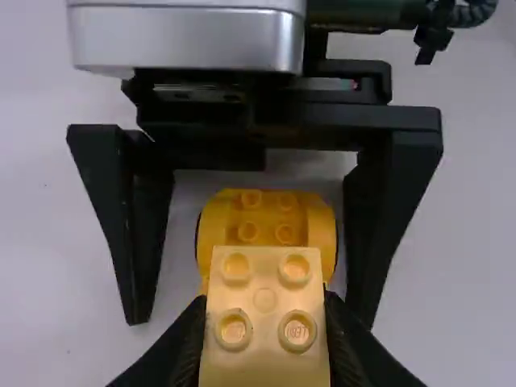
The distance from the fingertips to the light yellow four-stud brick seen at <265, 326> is 0.5 inches.
